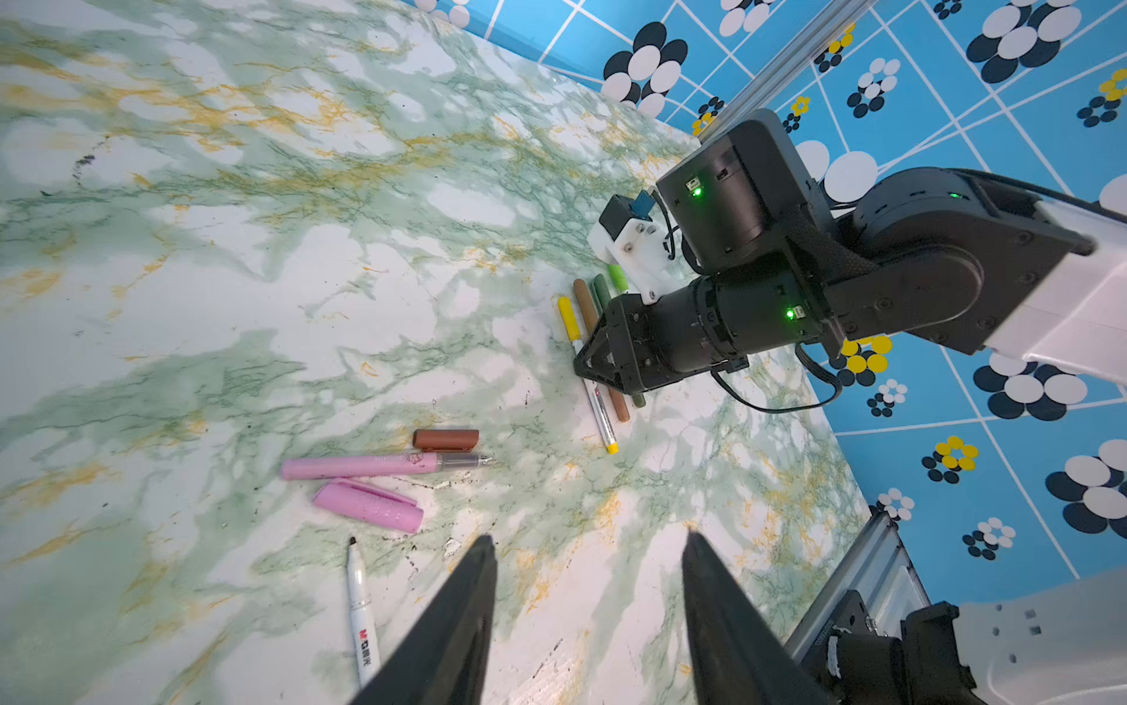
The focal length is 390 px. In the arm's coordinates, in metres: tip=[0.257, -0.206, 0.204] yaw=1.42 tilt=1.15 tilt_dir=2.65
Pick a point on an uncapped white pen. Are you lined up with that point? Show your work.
Uncapped white pen: at (359, 610)
Going straight down, the gripper lands at: (381, 582)
Error right in the picture ≈ -0.009 m
Error up in the picture ≈ -0.013 m
Picture right, in the arm's axes = (cos(yaw), sin(yaw)) = (cos(1.42), sin(1.42)) = (0.150, 0.989)
Picture up, in the arm's axes = (-sin(yaw), cos(yaw)) = (-0.989, 0.150)
Move = error right * picture right + error up * picture up = -0.009 * (0.150, 0.989) + (-0.013) * (-0.989, 0.150) = (0.012, -0.011) m
New position = tip + move = (0.257, -0.206) + (0.012, -0.011) = (0.269, -0.217) m
Distance to move = sqrt(0.012^2 + (-0.011)^2) = 0.016 m
Lined up (within 0.02 m)? 0.016 < 0.02, so yes
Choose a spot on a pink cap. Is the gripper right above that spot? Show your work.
Pink cap: at (370, 504)
Going straight down, the gripper lands at: (381, 582)
Error right in the picture ≈ -0.018 m
Error up in the picture ≈ 0.034 m
Picture right, in the arm's axes = (cos(yaw), sin(yaw)) = (cos(1.42), sin(1.42)) = (0.150, 0.989)
Picture up, in the arm's axes = (-sin(yaw), cos(yaw)) = (-0.989, 0.150)
Move = error right * picture right + error up * picture up = -0.018 * (0.150, 0.989) + 0.034 * (-0.989, 0.150) = (-0.036, -0.013) m
New position = tip + move = (0.257, -0.206) + (-0.036, -0.013) = (0.221, -0.219) m
Distance to move = sqrt((-0.036)^2 + (-0.013)^2) = 0.038 m
Lined up (within 0.02 m)? 0.038 >= 0.02, so no
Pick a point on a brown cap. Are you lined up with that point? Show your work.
Brown cap: at (444, 440)
Going straight down, the gripper lands at: (381, 582)
Error right in the picture ≈ 0.017 m
Error up in the picture ≈ 0.075 m
Picture right, in the arm's axes = (cos(yaw), sin(yaw)) = (cos(1.42), sin(1.42)) = (0.150, 0.989)
Picture up, in the arm's axes = (-sin(yaw), cos(yaw)) = (-0.989, 0.150)
Move = error right * picture right + error up * picture up = 0.017 * (0.150, 0.989) + 0.075 * (-0.989, 0.150) = (-0.072, 0.028) m
New position = tip + move = (0.257, -0.206) + (-0.072, 0.028) = (0.185, -0.178) m
Distance to move = sqrt((-0.072)^2 + 0.028^2) = 0.077 m
Lined up (within 0.02 m)? 0.077 >= 0.02, so no
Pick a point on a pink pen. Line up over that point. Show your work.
Pink pen: at (359, 466)
Going straight down, the gripper lands at: (381, 582)
Error right in the picture ≈ -0.028 m
Error up in the picture ≈ 0.053 m
Picture right, in the arm's axes = (cos(yaw), sin(yaw)) = (cos(1.42), sin(1.42)) = (0.150, 0.989)
Picture up, in the arm's axes = (-sin(yaw), cos(yaw)) = (-0.989, 0.150)
Move = error right * picture right + error up * picture up = -0.028 * (0.150, 0.989) + 0.053 * (-0.989, 0.150) = (-0.057, -0.020) m
New position = tip + move = (0.257, -0.206) + (-0.057, -0.020) = (0.200, -0.226) m
Distance to move = sqrt((-0.057)^2 + (-0.020)^2) = 0.060 m
Lined up before the move (within 0.02 m)? 0.060 >= 0.02, so no
